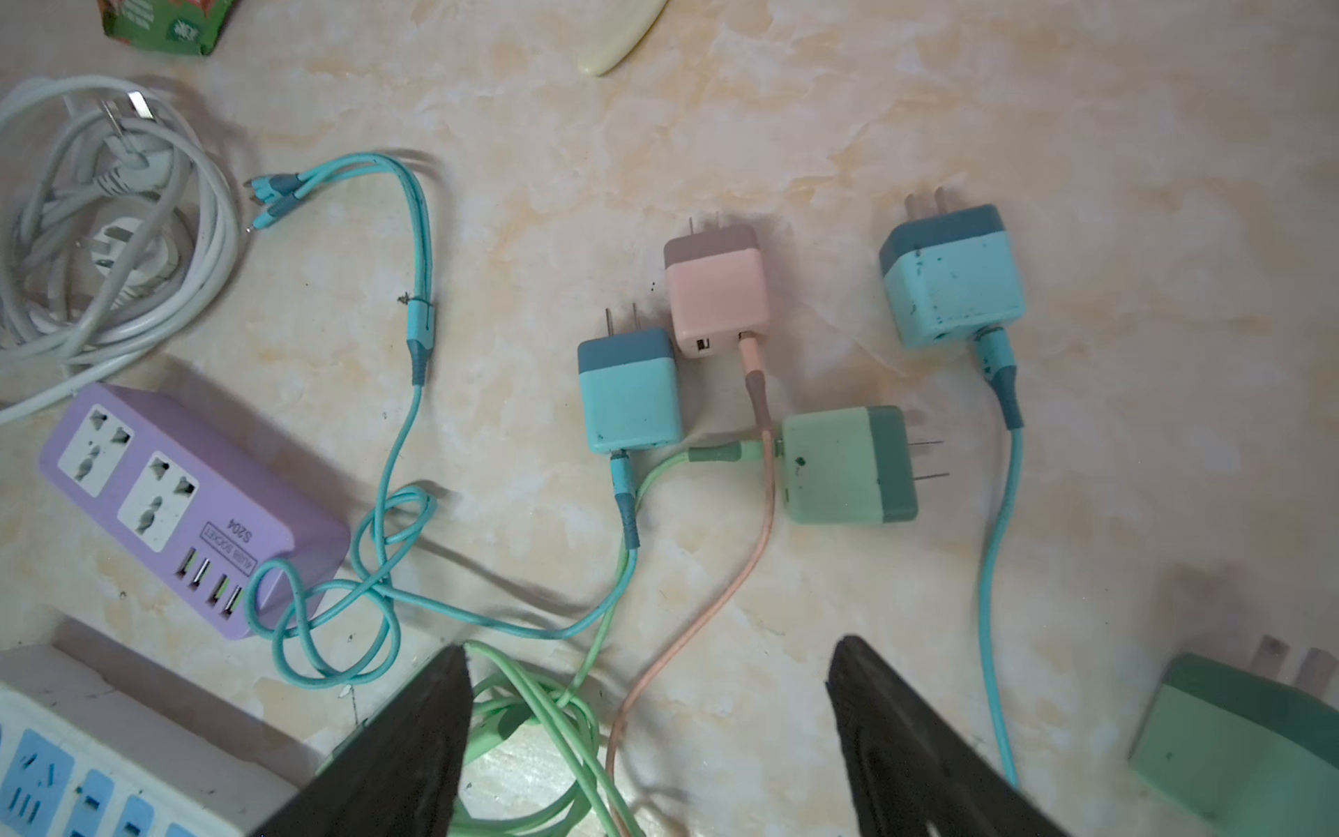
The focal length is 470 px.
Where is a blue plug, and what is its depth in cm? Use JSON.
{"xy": [630, 398], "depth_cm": 19.6}
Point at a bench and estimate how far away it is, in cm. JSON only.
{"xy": [942, 109], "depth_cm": 22.5}
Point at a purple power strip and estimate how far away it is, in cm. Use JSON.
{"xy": [182, 499], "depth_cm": 21.6}
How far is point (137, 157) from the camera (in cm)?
27.5
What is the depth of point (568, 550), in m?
0.21
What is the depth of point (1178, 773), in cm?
15.1
